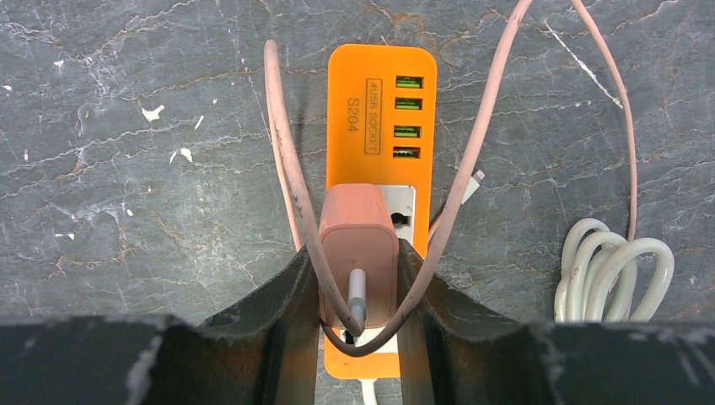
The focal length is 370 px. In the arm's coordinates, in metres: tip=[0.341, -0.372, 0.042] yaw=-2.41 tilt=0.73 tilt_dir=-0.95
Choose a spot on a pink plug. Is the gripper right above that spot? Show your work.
Pink plug: at (358, 240)
Going straight down, the gripper lands at: (358, 249)
Gap right in the picture ≈ -0.002 m
Gap up in the picture ≈ 0.010 m
Picture right, in the arm's axes = (cos(yaw), sin(yaw)) = (cos(-2.41), sin(-2.41)) = (-0.744, -0.668)
Picture up, in the arm's axes = (-sin(yaw), cos(yaw)) = (0.668, -0.744)
Move = gap right × picture right + gap up × picture up = -0.002 × (-0.744, -0.668) + 0.010 × (0.668, -0.744) = (0.008, -0.006) m
New position = tip + move = (0.341, -0.372) + (0.008, -0.006) = (0.349, -0.378) m
Length of the move = √(0.008² + (-0.006)²) = 0.010 m
Lined up (within 0.02 m)? 0.010 < 0.02, so yes
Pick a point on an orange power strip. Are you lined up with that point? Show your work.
Orange power strip: at (381, 110)
Going straight down, the gripper lands at: (358, 249)
Gap right in the picture ≈ 0.012 m
Gap up in the picture ≈ 0.057 m
Picture right, in the arm's axes = (cos(yaw), sin(yaw)) = (cos(-2.41), sin(-2.41)) = (-0.744, -0.668)
Picture up, in the arm's axes = (-sin(yaw), cos(yaw)) = (0.668, -0.744)
Move = gap right × picture right + gap up × picture up = 0.012 × (-0.744, -0.668) + 0.057 × (0.668, -0.744) = (0.029, -0.050) m
New position = tip + move = (0.341, -0.372) + (0.029, -0.050) = (0.370, -0.422) m
Length of the move = √(0.029² + (-0.050)²) = 0.058 m
Lined up (within 0.02 m)? 0.058 ≥ 0.02, so no
